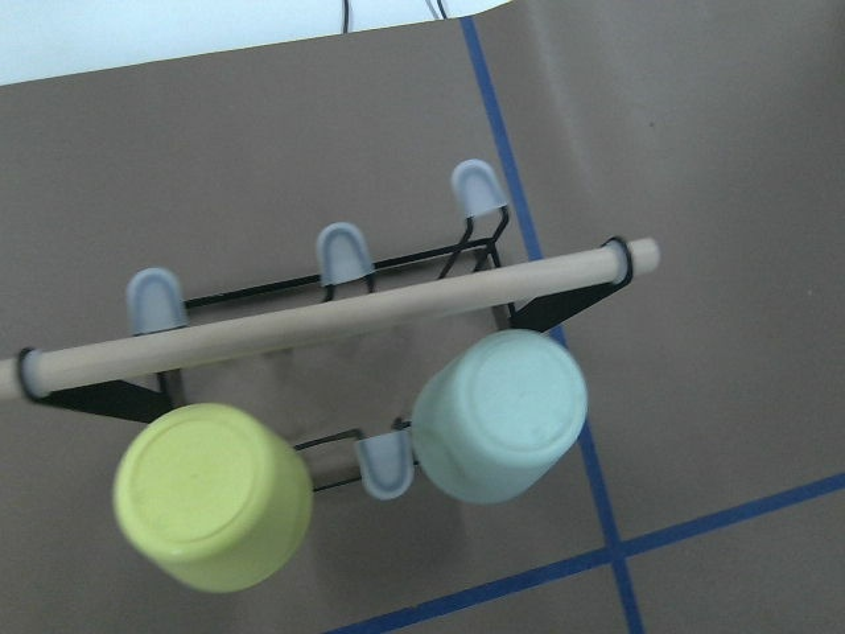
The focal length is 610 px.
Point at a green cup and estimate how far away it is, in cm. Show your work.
Pixel: (502, 416)
Edge pixels: (452, 363), (547, 469)
Size in the image = sqrt((547 - 452)^2 + (469 - 363)^2) = 142 px
Real size: about 5.9 cm
Distance from the camera = focal length * real size / size in the image = 610 * 5.9 / 142 = 25.3 cm
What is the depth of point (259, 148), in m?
0.429
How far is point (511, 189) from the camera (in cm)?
44.5
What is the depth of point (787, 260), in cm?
46.0
